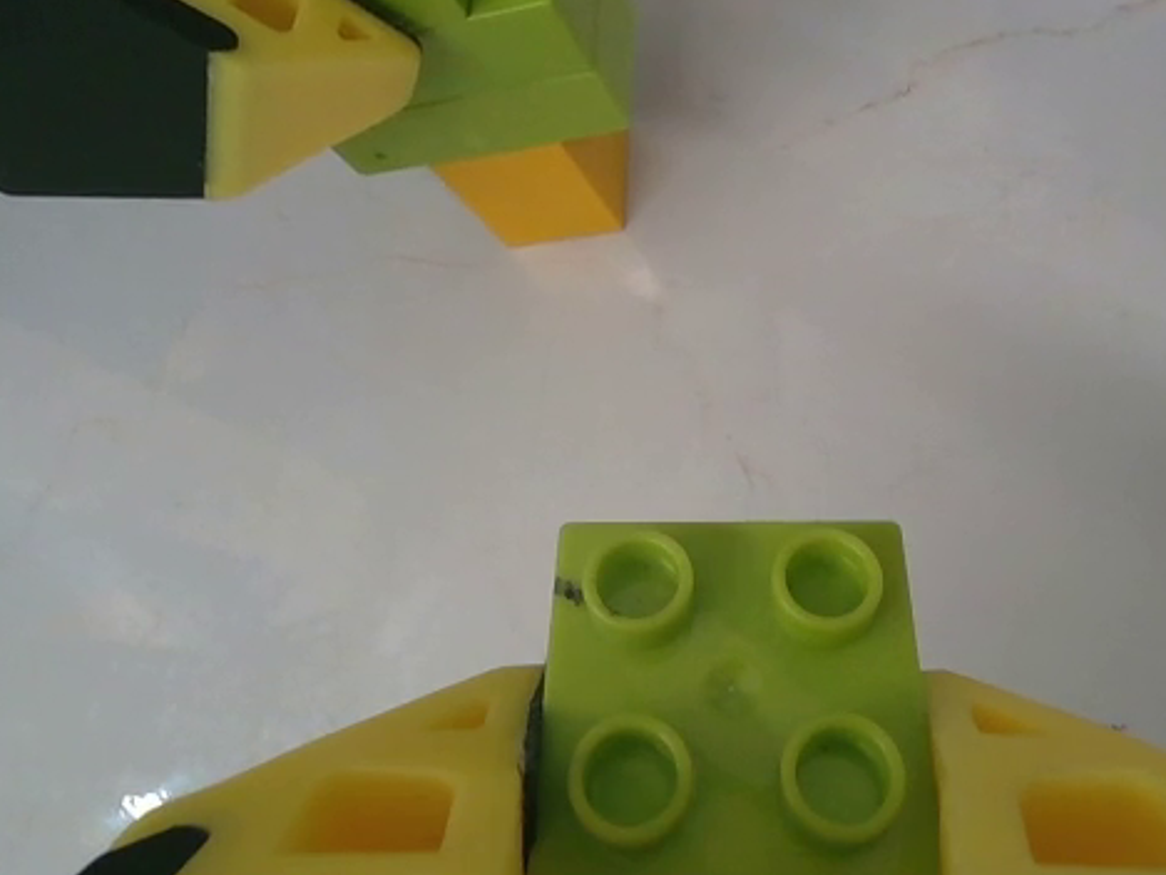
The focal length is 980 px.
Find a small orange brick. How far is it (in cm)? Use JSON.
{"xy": [550, 187], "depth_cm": 22.0}
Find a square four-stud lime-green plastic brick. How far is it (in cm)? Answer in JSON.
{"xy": [737, 712], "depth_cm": 7.8}
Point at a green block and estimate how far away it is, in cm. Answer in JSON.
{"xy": [488, 28], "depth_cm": 17.0}
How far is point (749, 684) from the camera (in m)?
0.079
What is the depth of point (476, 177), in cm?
21.7
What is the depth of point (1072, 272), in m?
0.202
